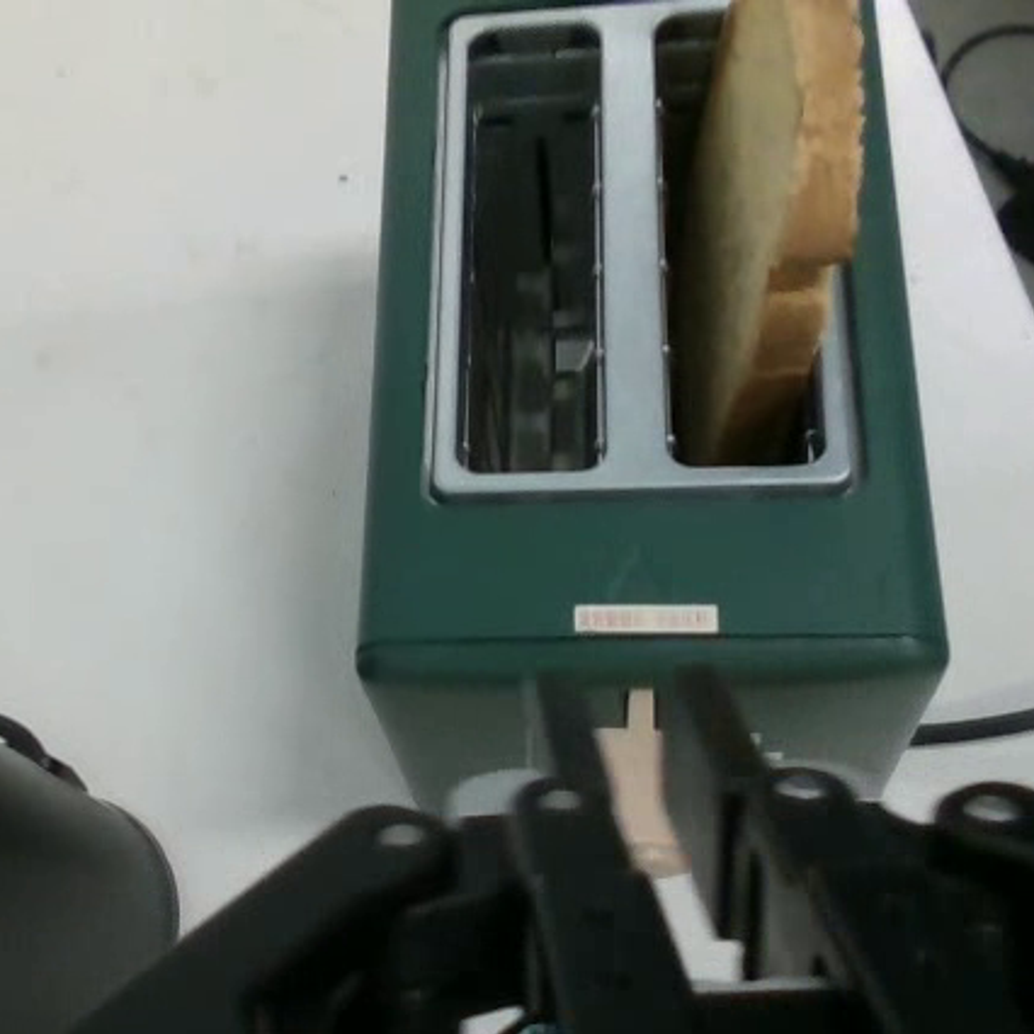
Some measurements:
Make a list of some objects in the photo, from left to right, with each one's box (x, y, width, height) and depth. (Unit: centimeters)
1. green toaster: [357, 0, 590, 811]; 33.0 cm
2. bread slice: [672, 0, 192, 464]; 32.1 cm

